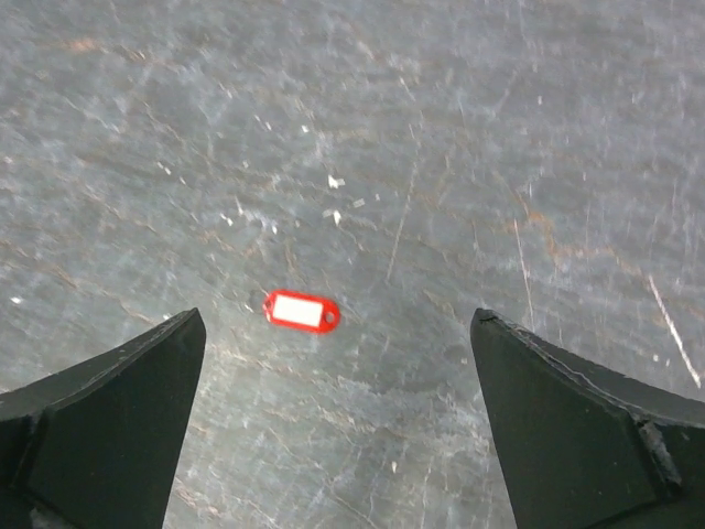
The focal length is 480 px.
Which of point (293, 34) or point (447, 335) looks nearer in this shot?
point (447, 335)

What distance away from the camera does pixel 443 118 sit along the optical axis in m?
0.333

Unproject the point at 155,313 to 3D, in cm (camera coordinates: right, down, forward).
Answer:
(-12.7, 3.2, 30.4)

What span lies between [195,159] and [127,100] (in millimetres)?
74

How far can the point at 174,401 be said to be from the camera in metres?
0.122

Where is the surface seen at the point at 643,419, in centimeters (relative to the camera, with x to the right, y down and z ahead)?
(4.2, 2.2, 6.8)

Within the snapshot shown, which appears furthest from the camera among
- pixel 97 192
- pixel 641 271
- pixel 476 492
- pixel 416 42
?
pixel 416 42

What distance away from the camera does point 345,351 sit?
294 mm

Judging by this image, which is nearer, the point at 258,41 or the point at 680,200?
the point at 680,200

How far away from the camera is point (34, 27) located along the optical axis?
365mm

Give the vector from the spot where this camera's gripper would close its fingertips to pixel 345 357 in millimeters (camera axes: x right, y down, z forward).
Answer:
(1, 40, 144)

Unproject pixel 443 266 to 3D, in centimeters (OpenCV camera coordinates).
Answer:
(5.8, 0.1, 30.6)

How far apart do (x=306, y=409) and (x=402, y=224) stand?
13.2cm

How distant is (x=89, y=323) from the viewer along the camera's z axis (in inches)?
11.96

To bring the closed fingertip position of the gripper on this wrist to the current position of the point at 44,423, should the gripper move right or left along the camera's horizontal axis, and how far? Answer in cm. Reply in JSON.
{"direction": "left", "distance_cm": 4.1}

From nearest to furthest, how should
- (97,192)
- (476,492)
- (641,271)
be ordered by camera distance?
1. (476,492)
2. (641,271)
3. (97,192)

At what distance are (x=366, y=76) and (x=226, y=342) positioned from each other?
0.210 metres

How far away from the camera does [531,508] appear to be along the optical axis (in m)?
0.105

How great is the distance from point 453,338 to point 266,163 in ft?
0.562

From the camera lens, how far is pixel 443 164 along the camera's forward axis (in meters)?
0.324

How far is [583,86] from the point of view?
336 millimetres

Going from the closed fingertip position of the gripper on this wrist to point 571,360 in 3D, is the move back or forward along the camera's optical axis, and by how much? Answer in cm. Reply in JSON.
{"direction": "back", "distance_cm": 4.7}

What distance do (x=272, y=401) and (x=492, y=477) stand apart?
0.445 feet

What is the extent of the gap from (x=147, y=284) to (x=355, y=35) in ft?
0.763

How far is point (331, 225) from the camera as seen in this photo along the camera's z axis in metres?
0.316

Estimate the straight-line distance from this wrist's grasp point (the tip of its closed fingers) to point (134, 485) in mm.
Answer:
71
